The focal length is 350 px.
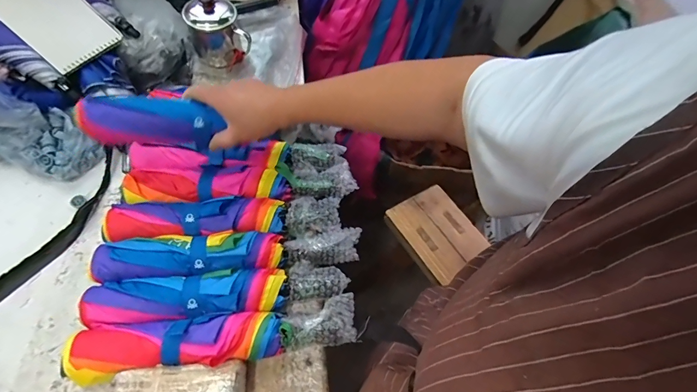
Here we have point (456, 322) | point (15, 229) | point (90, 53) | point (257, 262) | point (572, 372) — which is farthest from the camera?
point (90, 53)

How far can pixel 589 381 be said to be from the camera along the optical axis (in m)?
0.147

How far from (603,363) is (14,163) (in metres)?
0.739

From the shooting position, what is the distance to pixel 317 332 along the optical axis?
0.409 m

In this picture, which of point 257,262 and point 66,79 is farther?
point 66,79

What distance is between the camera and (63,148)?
1.764 feet

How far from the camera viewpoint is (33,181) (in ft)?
1.758

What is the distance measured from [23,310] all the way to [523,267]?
0.577m

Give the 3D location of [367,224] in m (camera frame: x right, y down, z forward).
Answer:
(0.061, 0.090, 1.092)

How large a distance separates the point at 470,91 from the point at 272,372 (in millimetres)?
383

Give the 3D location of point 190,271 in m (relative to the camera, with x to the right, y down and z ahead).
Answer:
(-0.197, 0.094, 0.434)

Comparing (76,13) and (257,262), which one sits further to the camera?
(76,13)

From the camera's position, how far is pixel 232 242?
1.423ft

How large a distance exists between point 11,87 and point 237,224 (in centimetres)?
40.4

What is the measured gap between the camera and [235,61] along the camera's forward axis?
62.1 cm

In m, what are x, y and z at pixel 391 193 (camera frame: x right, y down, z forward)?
(0.130, -0.007, 1.038)

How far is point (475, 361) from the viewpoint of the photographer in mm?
190

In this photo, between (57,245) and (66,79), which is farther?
(66,79)

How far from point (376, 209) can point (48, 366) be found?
807 millimetres

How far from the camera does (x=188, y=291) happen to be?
41.6 centimetres

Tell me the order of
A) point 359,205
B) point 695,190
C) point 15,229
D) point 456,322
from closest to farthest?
point 695,190 < point 456,322 < point 15,229 < point 359,205

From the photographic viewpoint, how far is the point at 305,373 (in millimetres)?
425

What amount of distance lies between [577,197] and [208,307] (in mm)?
392
